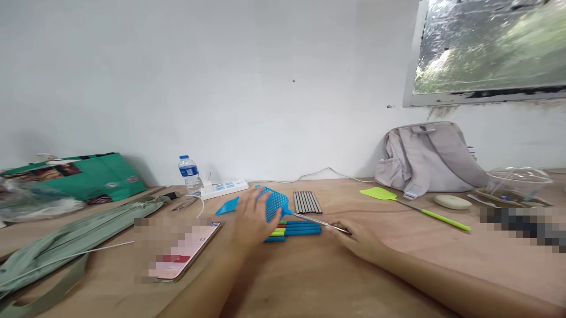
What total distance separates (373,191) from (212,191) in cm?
66.8

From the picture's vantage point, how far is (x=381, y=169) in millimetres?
590

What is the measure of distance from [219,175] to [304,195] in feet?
1.547

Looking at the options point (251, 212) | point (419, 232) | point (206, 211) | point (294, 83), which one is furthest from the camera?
point (294, 83)

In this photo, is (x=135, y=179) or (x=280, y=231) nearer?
(x=280, y=231)

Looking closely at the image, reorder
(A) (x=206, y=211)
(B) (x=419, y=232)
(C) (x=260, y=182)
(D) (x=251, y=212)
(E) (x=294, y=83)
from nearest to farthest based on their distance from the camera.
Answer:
(D) (x=251, y=212) → (B) (x=419, y=232) → (A) (x=206, y=211) → (E) (x=294, y=83) → (C) (x=260, y=182)

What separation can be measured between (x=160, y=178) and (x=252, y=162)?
0.548 meters

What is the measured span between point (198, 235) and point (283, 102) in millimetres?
682

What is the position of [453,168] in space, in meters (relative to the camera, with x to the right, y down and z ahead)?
(0.633, 0.039, 0.537)

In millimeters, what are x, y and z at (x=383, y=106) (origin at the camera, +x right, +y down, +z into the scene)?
(431, -315, 627)

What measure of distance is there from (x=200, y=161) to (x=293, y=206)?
0.581 metres

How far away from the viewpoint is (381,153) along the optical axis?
687 mm

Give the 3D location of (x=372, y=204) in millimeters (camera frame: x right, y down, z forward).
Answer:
(286, 195, 472)

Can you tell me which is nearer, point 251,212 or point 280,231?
point 251,212

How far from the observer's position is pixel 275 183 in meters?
0.715

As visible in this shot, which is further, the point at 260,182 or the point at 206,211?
the point at 260,182

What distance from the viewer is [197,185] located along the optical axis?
65.3cm

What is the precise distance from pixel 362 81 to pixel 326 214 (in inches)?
27.87

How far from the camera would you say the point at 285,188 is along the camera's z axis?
0.642 meters

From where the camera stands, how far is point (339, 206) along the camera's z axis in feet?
1.545

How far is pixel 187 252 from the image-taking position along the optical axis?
314 mm

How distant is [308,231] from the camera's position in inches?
14.02

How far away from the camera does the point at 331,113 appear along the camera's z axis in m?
0.635
